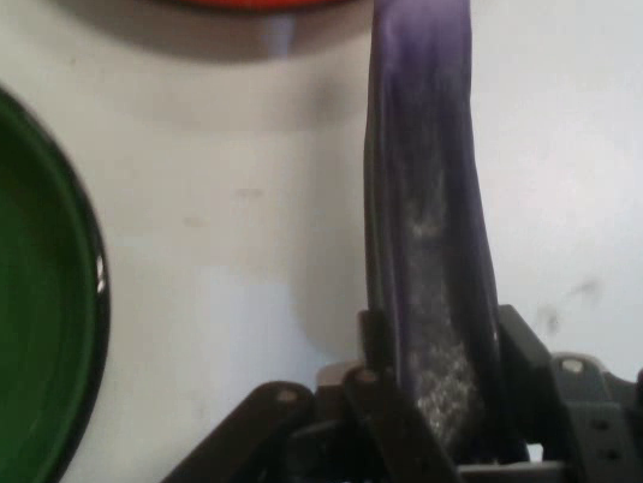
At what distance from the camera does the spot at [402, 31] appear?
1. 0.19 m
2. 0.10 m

1.

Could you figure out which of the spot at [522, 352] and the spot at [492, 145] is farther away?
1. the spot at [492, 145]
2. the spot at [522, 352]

1.

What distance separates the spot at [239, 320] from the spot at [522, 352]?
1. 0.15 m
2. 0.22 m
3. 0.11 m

1.

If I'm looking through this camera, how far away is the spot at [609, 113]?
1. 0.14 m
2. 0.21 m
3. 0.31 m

3.

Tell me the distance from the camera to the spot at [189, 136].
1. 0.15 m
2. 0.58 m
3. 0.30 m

3.

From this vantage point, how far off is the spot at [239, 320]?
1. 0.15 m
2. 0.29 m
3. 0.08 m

2.

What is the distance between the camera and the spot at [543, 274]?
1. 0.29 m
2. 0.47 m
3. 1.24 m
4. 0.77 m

1.

